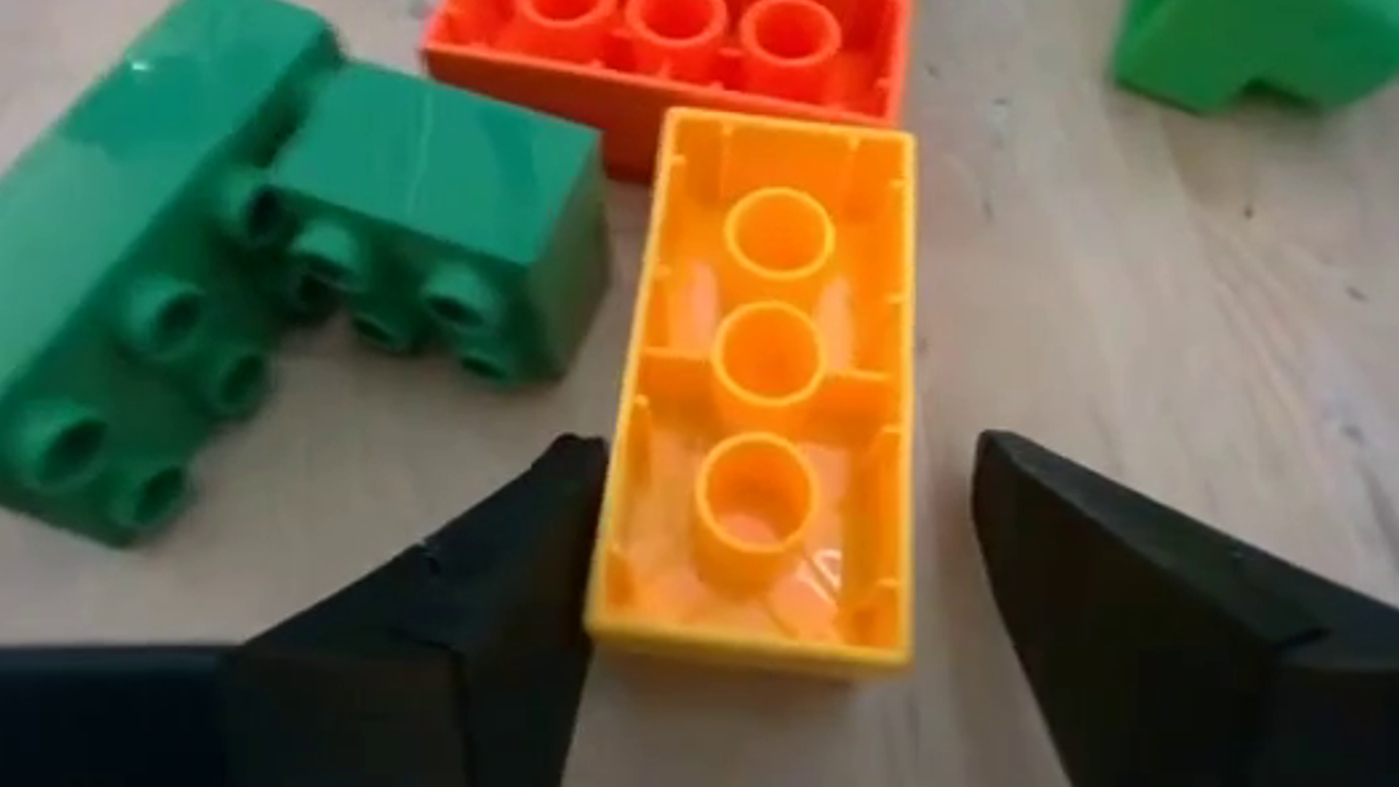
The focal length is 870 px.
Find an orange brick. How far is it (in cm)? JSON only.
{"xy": [615, 17], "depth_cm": 12.3}
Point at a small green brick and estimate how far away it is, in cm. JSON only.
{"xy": [439, 182], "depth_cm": 9.6}
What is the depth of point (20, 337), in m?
0.08
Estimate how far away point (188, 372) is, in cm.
10.3
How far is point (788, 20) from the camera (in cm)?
12.1
